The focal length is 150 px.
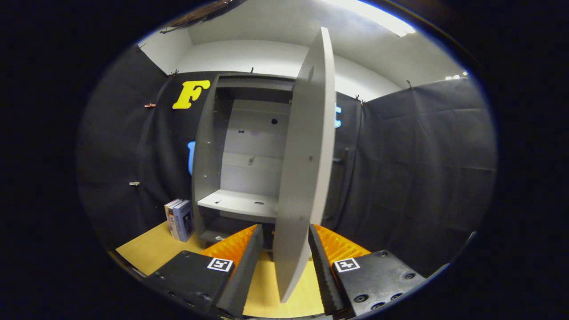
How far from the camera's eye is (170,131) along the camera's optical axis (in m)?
0.749

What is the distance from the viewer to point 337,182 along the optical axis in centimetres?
108.5

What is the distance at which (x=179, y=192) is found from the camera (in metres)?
0.783

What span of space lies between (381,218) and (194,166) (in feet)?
3.558

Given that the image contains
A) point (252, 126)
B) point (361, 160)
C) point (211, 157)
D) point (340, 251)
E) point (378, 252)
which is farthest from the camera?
point (361, 160)

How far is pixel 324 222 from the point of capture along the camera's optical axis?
3.575 feet

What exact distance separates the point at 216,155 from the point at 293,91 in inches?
19.24

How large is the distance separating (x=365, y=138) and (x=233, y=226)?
116.0 cm

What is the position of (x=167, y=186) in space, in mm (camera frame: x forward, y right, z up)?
(754, -843, -162)

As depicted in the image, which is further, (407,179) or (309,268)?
(407,179)

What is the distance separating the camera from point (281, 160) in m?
0.794

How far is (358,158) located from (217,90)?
1.092m

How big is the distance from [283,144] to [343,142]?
0.548 meters

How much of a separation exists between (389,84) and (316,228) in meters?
2.002

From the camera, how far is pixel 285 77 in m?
0.487

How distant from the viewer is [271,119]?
780mm

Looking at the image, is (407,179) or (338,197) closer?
(407,179)

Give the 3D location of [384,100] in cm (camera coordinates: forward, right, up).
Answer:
(86.2, 77.2, 59.7)

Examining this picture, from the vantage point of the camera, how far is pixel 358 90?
110.2 cm

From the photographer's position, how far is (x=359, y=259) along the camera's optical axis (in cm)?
6.4

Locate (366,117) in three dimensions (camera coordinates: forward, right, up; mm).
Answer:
(1052, 675, 478)

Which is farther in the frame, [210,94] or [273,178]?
[273,178]

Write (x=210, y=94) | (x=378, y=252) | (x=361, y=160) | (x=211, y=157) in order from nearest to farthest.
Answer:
(x=378, y=252), (x=210, y=94), (x=211, y=157), (x=361, y=160)
